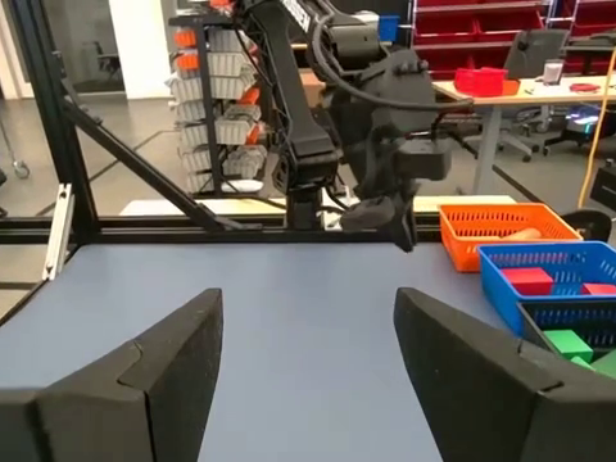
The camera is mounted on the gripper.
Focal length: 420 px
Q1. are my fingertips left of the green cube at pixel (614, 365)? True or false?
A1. true

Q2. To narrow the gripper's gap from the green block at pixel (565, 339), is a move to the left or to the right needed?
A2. right

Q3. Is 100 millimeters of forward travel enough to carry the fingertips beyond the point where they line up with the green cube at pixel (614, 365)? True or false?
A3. false

